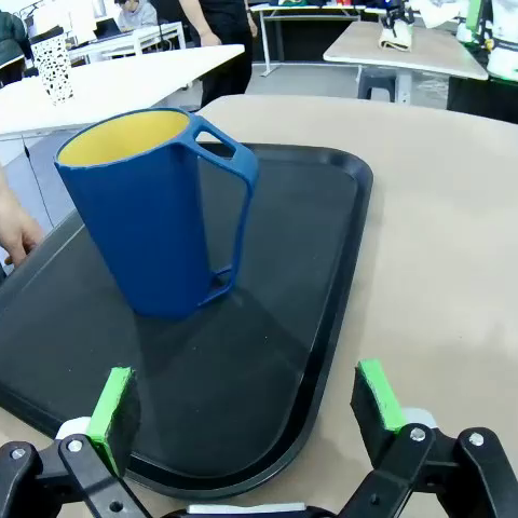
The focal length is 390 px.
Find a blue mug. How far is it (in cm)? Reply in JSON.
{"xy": [127, 169], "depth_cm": 17.2}
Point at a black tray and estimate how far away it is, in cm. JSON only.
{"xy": [232, 377], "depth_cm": 21.3}
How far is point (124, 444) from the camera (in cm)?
10.9
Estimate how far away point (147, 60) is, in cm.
102.1
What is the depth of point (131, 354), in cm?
23.2
